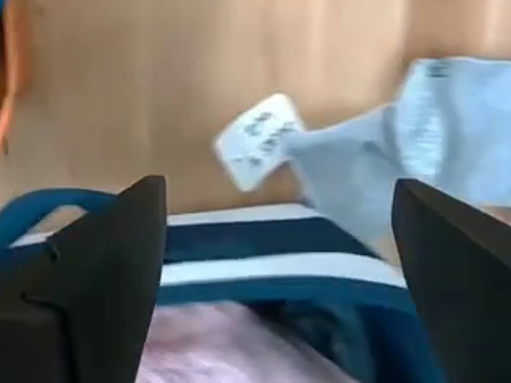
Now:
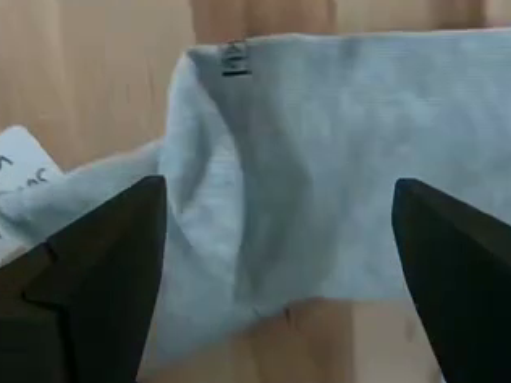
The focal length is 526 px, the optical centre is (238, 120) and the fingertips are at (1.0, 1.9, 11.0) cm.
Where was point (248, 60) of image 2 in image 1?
[446, 69]
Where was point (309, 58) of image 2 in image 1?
[476, 72]
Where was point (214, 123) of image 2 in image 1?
[429, 102]
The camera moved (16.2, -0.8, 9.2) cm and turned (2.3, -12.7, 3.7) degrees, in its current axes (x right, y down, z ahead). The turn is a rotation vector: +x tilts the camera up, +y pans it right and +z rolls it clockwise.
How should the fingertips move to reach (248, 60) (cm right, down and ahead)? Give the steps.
Match in image 1: (446, 69)
Lens distortion: small
With the camera's turn undone = (446, 69) rotated by (-2.3, 12.7, -3.7) degrees = (591, 66)
Shift in x = 591 - 248 = 343 px
Pixels from centre = 591 - 238 = 353 px
Depth = (focal length * move right - pixels from centre * move ahead) / shift = (526 * 16.2 - 353 * 9.2) / 343 = (8521.2 - 3247.6) / 343 = 5273.6 / 343 = 15.4 cm
Right of the camera = (x - centre x) * depth / focal length = (248 - 238) * 15.4 / 526 = 0.3 cm
Down from the camera = (y - centre y) * depth / focal length = (60 - 120) * 15.4 / 526 = -1.8 cm
From the fingertips = (right, down, depth) - fingertips = (0.3, -1.8, 15.4) - (1.0, 1.9, 11.0) = (-0.7, -3.7, 4.4) cm
Would closing now pinch that exact spot? no
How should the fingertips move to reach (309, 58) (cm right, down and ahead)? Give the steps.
Match in image 1: (476, 72)
Lens distortion: small
With the camera's turn undone = (476, 72) rotated by (-2.3, 12.7, -3.7) degrees = (630, 67)
Shift in x = 630 - 309 = 321 px
Pixels from centre = 630 - 238 = 392 px
Depth = (focal length * move right - pixels from centre * move ahead) / shift = (526 * 16.2 - 392 * 9.2) / 321 = (8521.2 - 3606.4) / 321 = 4914.8 / 321 = 15.3 cm
Right of the camera = (x - centre x) * depth / focal length = (309 - 238) * 15.3 / 526 = 2.1 cm
Down from the camera = (y - centre y) * depth / focal length = (58 - 120) * 15.3 / 526 = -1.8 cm
From the fingertips = (right, down, depth) - fingertips = (2.1, -1.8, 15.3) - (1.0, 1.9, 11.0) = (1.1, -3.7, 4.3) cm
Would closing now pinch that exact spot? no
